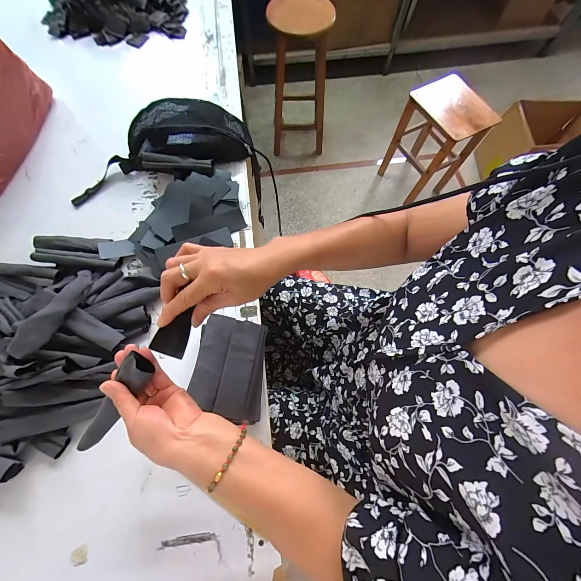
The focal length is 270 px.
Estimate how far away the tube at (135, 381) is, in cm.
32.1
